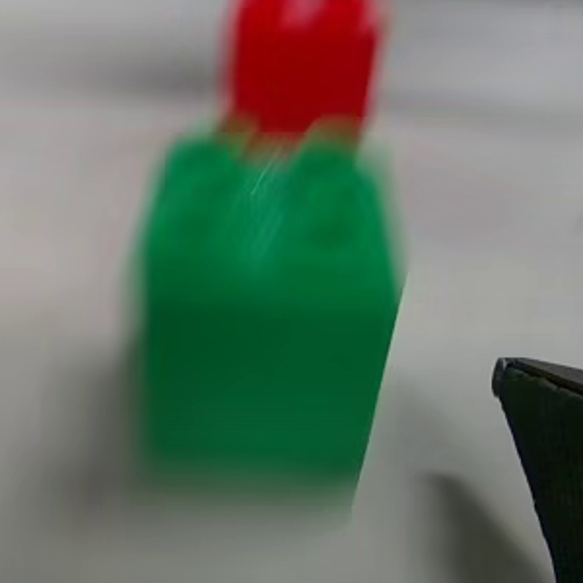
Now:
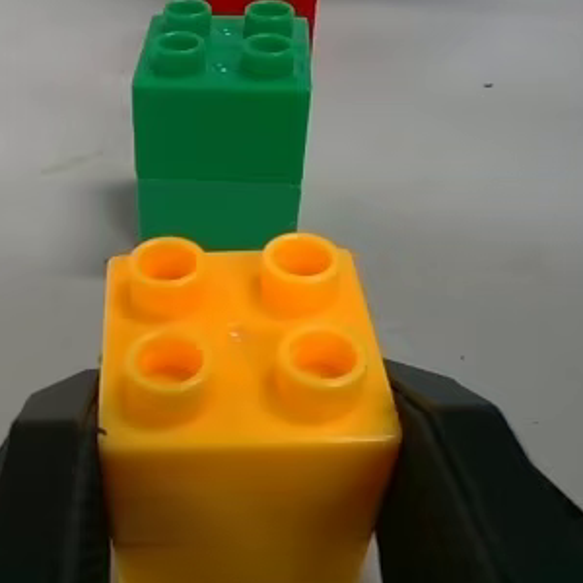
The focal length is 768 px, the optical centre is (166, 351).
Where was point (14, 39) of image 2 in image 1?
out of view
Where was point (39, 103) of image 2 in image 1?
[19, 243]
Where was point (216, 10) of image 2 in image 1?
[244, 128]
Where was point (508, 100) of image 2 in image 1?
out of view
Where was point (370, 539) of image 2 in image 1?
on the gripper
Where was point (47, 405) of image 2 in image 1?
on the gripper
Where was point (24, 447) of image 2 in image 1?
on the gripper
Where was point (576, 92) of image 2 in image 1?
out of view
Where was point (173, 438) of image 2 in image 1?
out of view
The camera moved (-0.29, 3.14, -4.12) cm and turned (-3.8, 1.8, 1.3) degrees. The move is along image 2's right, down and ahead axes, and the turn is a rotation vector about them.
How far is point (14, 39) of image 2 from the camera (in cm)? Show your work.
In image 1: out of view, so can't triangulate
Depth ≈ 21.8 cm
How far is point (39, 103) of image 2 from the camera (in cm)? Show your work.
In image 1: (19, 243)
Lens distortion: small
With the camera's turn undone = (19, 243) rotated by (3.8, -1.8, -1.3) degrees = (-11, 193)
Shift in y = 193 − 103 = 90 px
Pixels from centre = 193 − 351 = -158 px
Depth = (focal length × move down − pixels from centre × move ahead) / shift = (768 × 3.14 − (-158) × (-4.12)) / 90 = (2411.52 − 650.96) / 90 = 1760.56 / 90 = 19.6 cm
